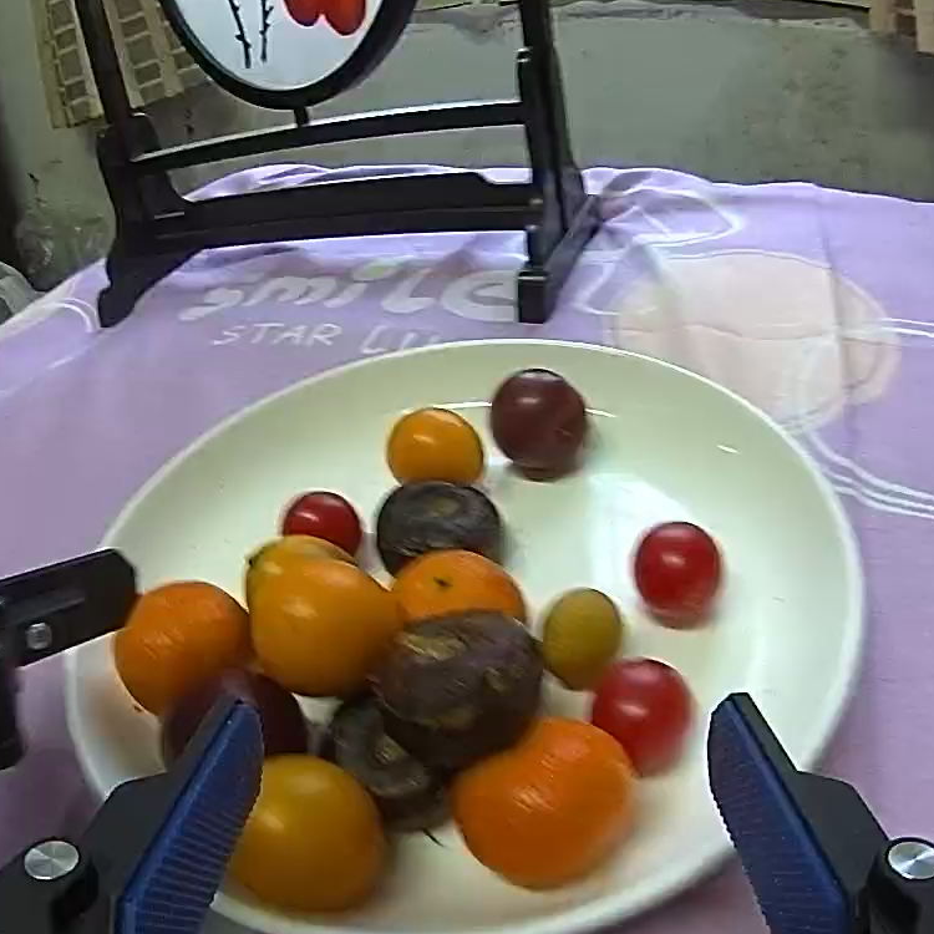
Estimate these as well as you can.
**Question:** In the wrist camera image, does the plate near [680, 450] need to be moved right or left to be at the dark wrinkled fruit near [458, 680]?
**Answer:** Left.

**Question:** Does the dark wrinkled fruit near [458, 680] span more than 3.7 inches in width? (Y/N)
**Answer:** N.

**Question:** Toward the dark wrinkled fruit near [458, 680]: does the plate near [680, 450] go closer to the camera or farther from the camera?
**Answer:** Closer.

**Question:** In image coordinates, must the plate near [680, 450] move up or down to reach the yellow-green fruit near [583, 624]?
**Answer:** Down.

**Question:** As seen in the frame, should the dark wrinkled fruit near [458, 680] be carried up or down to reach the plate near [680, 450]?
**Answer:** Up.

